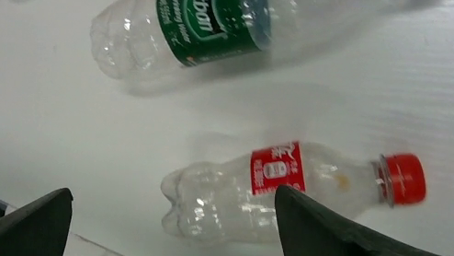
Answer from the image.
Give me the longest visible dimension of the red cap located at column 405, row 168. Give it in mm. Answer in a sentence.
The estimated length of the red cap located at column 405, row 168 is 28mm.
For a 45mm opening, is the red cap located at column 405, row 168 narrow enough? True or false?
true
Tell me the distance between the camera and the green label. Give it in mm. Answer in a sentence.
The photo places the green label at a depth of 221mm.
